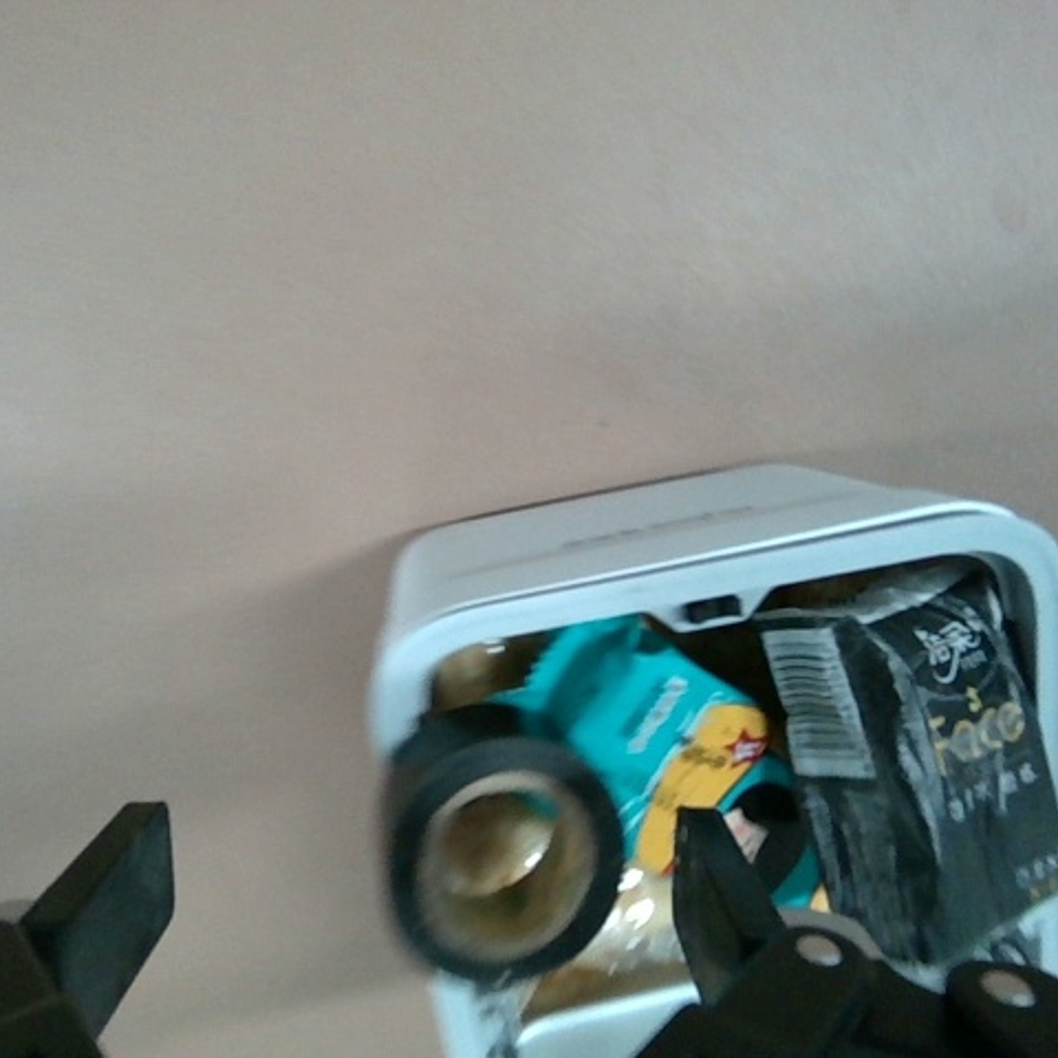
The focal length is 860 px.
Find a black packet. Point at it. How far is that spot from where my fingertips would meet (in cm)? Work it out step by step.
Where the fingertips would meet: pixel (422, 861), depth: about 16.4 cm
Black packet: pixel (922, 770), depth: about 17.3 cm
Ahead = object depth - fingertip depth = 17.3 - 16.4 = 0.9 cm
Right of the fingertips: about 10.2 cm
Down from the fingertips: about -1.5 cm
Total distance = sqrt(ahead^2 + right^2 + down^2) = sqrt(0.9^2 + 10.2^2 + (-1.5)^2) = 10.3 cm
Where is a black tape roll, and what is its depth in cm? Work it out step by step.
Location: (492, 904)
Opposite edges: (493, 705), (514, 980)
Apparent size = sqrt((514 - 493)^2 + (980 - 705)^2) = 276 px
Physical size: about 5.5 cm
Distance = focal length * physical size / apparent size = 860 * 5.5 / 276 = 17.1 cm
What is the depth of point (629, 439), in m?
0.288
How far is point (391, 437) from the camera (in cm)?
28.2
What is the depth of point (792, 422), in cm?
29.0
